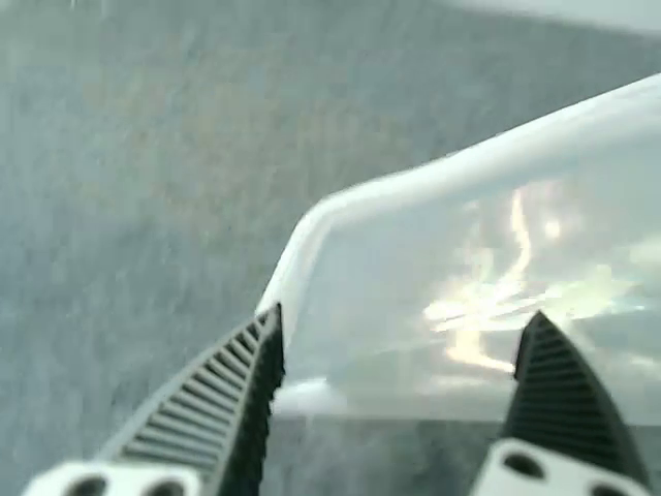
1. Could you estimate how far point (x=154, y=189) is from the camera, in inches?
Looks like 12.3 inches.
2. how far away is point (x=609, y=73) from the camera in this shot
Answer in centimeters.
36.7 centimeters, roughly.
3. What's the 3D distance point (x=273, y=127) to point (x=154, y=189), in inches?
About 3.8 inches apart.
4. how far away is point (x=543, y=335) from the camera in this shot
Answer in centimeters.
Estimated at 11.0 centimeters.
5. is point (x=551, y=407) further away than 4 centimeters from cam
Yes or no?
Yes
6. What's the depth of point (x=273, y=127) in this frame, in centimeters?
Close to 34.4 centimeters.
